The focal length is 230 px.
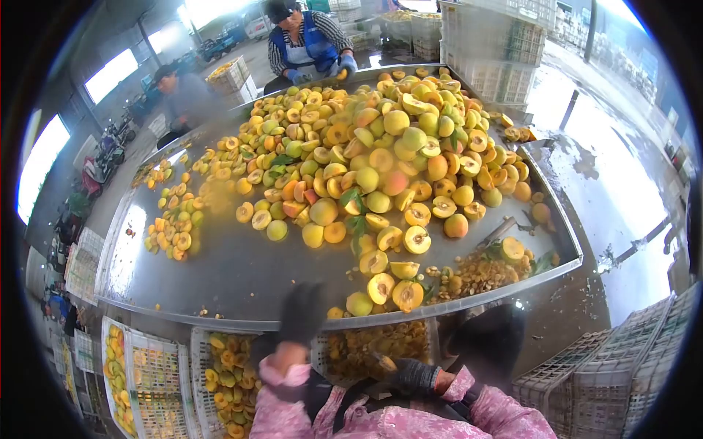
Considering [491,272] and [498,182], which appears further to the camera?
[498,182]

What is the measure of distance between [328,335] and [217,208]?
0.583 metres

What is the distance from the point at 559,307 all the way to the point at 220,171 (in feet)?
5.163

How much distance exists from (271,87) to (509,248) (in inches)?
56.50

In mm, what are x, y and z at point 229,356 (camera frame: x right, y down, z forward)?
(-440, 443, 565)

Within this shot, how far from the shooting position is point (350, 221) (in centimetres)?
51.9

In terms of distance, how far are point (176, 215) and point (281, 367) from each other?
0.741m

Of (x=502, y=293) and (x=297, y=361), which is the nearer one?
(x=297, y=361)

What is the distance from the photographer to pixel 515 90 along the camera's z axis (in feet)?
2.926

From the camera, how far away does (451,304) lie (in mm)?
384

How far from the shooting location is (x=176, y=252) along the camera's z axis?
0.592 metres

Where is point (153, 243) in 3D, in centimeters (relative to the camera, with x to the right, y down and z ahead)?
(-87.7, 8.1, 64.6)

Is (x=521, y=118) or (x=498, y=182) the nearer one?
(x=498, y=182)

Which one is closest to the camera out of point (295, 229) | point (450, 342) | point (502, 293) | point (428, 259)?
point (502, 293)

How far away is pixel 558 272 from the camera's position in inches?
14.32

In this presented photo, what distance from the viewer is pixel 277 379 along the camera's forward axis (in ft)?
0.855

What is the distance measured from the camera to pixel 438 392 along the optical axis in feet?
1.042

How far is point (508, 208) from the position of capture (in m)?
0.529

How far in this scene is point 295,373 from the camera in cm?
27.6

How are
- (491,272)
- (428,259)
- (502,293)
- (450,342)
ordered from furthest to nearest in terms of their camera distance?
1. (450,342)
2. (428,259)
3. (491,272)
4. (502,293)

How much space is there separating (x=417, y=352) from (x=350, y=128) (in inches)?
26.95

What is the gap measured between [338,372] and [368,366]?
0.126 m

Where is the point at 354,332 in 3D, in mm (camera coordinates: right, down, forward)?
(-20, 343, 656)
